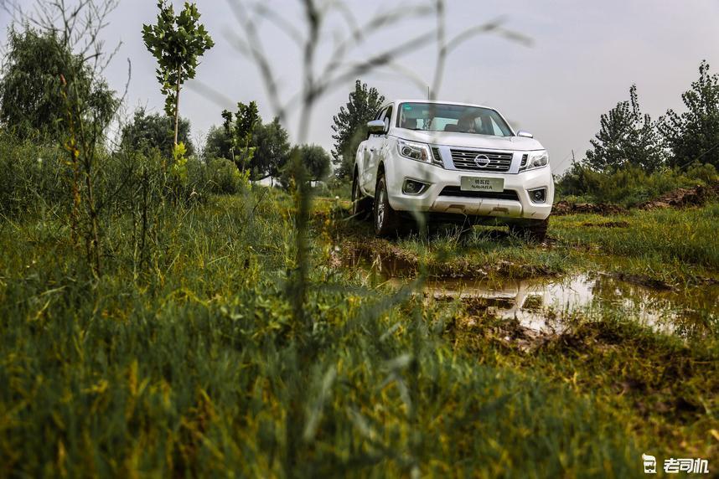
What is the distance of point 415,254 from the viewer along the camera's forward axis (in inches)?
217

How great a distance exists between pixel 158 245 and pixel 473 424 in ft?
7.90

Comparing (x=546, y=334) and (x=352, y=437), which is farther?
(x=546, y=334)

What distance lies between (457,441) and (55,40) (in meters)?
2.89

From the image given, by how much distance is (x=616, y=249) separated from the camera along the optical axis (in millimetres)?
6457

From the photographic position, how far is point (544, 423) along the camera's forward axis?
171 cm

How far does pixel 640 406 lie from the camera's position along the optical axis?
2.12 meters

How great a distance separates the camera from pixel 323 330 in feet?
7.23

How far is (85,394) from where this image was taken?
159cm

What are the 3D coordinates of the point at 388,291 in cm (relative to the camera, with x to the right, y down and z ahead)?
(19, 34, 344)

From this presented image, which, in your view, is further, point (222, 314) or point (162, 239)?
point (162, 239)

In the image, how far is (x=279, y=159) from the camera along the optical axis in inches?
2156

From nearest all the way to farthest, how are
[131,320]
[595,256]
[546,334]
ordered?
[131,320]
[546,334]
[595,256]

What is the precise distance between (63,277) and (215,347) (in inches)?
43.3

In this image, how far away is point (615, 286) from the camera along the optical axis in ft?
14.4

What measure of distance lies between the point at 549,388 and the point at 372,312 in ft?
3.56

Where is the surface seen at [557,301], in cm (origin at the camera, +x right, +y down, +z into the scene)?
(139, 44, 372)

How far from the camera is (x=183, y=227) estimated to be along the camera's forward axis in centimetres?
429

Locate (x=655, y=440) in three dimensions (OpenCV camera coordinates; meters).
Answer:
(1.02, 0.69, 1.83)

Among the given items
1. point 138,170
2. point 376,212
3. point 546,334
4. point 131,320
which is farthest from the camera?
point 376,212

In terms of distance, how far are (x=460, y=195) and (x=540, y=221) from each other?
1.25 meters

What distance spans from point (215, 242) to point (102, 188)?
1.17 meters
